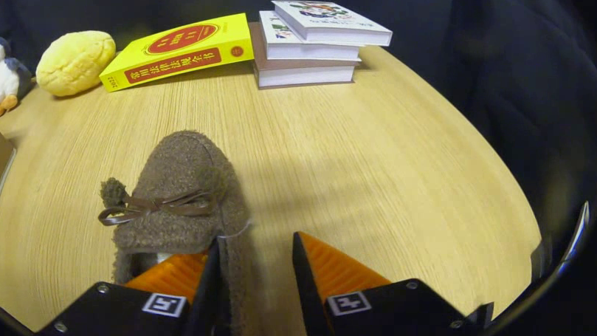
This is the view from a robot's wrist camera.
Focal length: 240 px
- Depth reading at the surface at (219, 234)? A rough figure will do.
- around 13 centimeters
- Based on this photo, what's the distance between the surface at (106, 180) and the surface at (383, 113)? A rough figure will do.
- around 37 centimeters
- Give the depth of the pale wood-grain table near (370, 160) relative to the camera. A rough figure will do.
- around 26 centimeters
- Depth estimate for the surface at (56, 91), please. A rough figure will do.
- around 24 centimeters
- what is distance of the surface at (152, 112) to the camera
A rough figure will do.
- around 28 centimeters
- Checking: how far is the surface at (106, 180) from my camera right now? A rough figure will do.
- around 20 centimeters
- The surface at (152, 112) to the pale wood-grain table near (370, 160), how far? A rough figure will do.
- around 29 centimeters
- How far away does the surface at (383, 113) sit from the point where this was shot? A rough figure will do.
- around 33 centimeters
